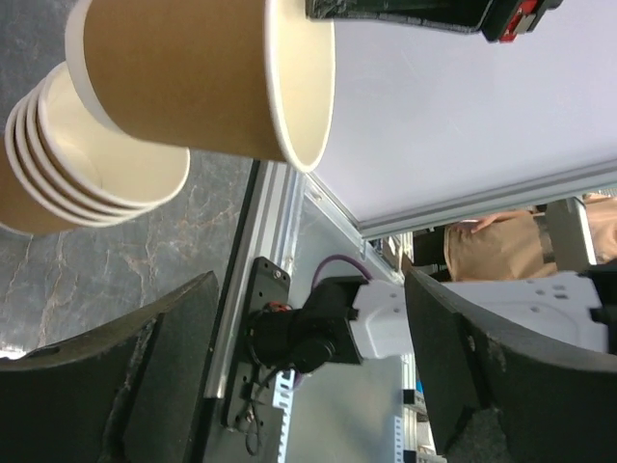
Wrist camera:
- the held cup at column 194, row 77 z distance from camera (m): 0.12
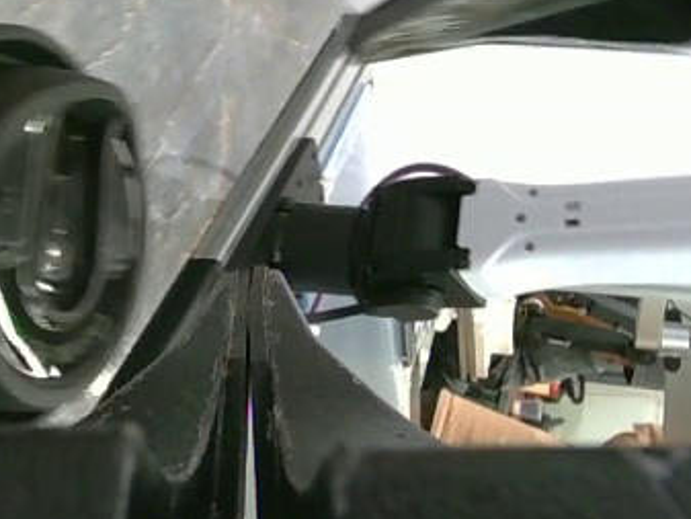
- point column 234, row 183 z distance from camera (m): 0.52
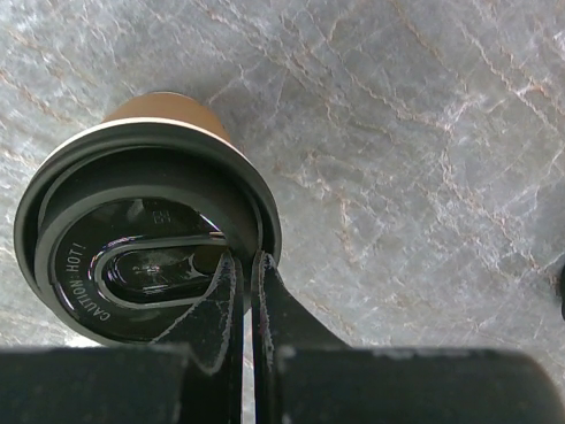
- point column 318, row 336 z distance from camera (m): 0.08
